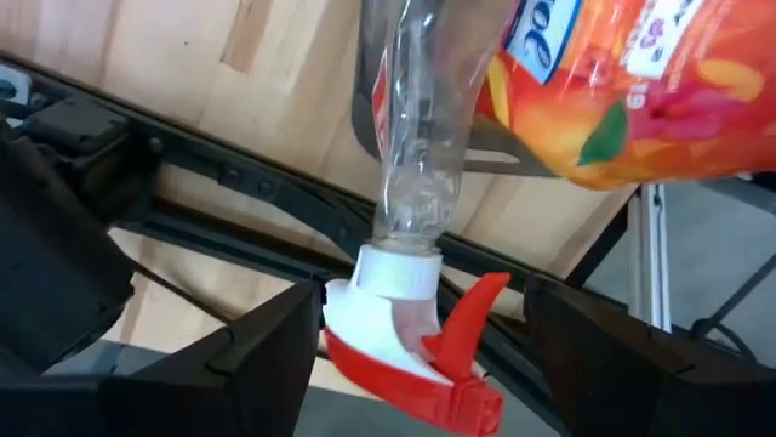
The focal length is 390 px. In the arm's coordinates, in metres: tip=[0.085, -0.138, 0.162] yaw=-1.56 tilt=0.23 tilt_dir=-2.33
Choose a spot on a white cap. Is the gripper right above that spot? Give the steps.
White cap: pixel (394, 274)
Going straight down, the gripper lands at: (400, 218)
Gap right in the picture ≈ -0.004 m
Gap up in the picture ≈ -0.017 m
Picture right, in the arm's axes = (cos(yaw), sin(yaw)) = (cos(-1.56), sin(-1.56)) = (0.011, -1.000)
Picture up, in the arm's axes = (-sin(yaw), cos(yaw)) = (1.000, 0.011)
Move = gap right · picture right + gap up · picture up = -0.004 · (0.011, -1.000) + (-0.017) · (1.000, 0.011) = (-0.017, 0.004) m
Target = tip + move = (0.085, -0.138) + (-0.017, 0.004) = (0.068, -0.134) m
Distance to move = √((-0.017)² + 0.004²) = 0.017 m
Lined up (within 0.02 m)? 0.017 < 0.02, so yes
